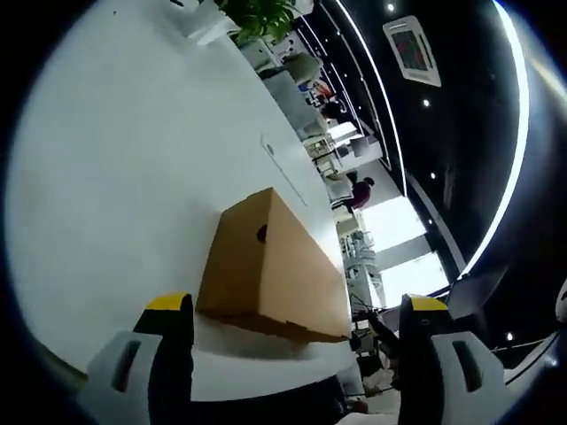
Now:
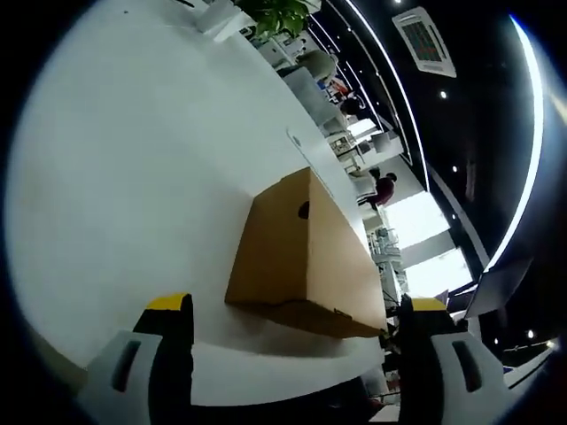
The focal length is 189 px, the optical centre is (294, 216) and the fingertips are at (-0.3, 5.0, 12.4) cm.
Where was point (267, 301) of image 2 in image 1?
[229, 311]
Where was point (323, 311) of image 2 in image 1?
[276, 323]
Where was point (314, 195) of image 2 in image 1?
[273, 217]
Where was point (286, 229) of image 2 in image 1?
[247, 248]
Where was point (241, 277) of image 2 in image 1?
[208, 289]
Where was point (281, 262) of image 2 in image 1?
[243, 280]
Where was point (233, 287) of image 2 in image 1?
[202, 297]
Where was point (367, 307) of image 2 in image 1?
[325, 316]
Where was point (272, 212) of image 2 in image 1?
[236, 229]
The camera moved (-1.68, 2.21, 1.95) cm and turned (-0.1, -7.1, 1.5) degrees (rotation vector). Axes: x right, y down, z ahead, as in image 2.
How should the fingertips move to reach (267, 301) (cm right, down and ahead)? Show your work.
Match in image 1: (229, 311)
Lens distortion: too large to triangulate
Depth ≈ 13.0 cm
Right of the camera ≈ -1.9 cm
Down from the camera ≈ 6.3 cm
Offset = (right, down, depth) − fingertips = (-1.9, 6.3, 13.0) − (-0.3, 5.0, 12.4) = (-1.6, 1.3, 0.6) cm
If I closed now, would that point be between the fingertips? maybe
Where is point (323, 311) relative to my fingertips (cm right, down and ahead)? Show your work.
Match in image 1: (276, 323)
Lens distortion: too large to triangulate
Depth ≈ 13.3 cm
Right of the camera ≈ 2.3 cm
Down from the camera ≈ 7.4 cm
Offset = (right, down, depth) − fingertips = (2.3, 7.4, 13.3) − (-0.3, 5.0, 12.4) = (2.6, 2.4, 0.9) cm
If I closed now, would that point be between the fingertips? no
